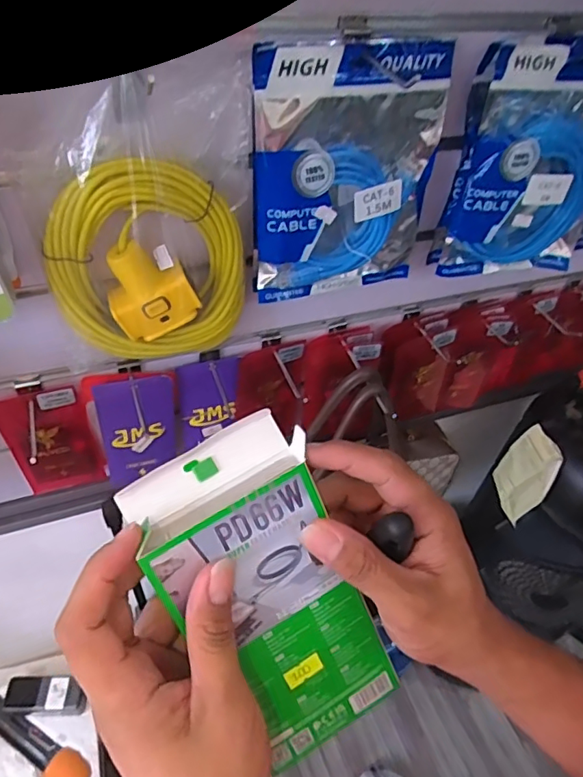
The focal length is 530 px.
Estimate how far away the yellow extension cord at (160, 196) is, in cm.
47.1
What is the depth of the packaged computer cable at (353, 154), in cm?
48.5
